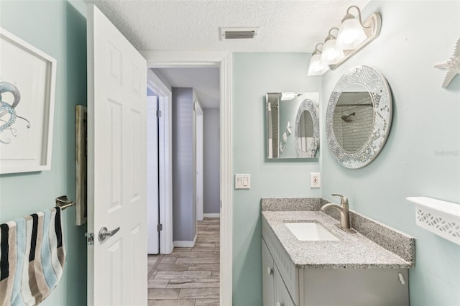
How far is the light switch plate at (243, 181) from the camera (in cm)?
179.5
